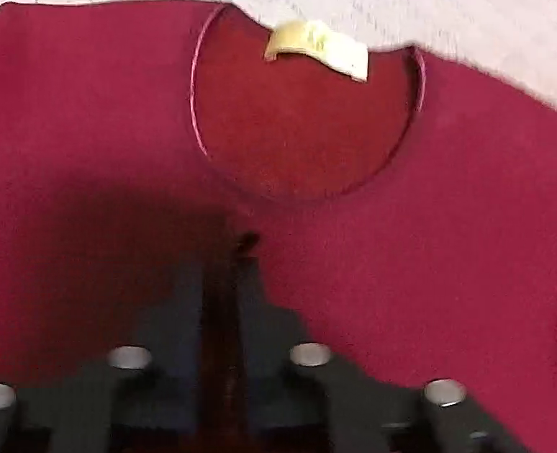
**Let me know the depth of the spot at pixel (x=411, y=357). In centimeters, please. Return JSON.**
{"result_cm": 13.2}

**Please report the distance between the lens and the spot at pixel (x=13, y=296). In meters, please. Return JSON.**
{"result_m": 0.121}

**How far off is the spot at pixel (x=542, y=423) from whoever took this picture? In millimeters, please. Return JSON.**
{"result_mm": 122}

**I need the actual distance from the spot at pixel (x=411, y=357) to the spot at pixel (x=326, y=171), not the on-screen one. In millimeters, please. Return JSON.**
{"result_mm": 73}

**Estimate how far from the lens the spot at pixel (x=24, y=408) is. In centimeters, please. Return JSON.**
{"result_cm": 6.3}

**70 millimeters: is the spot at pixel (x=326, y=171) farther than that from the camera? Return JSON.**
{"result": true}

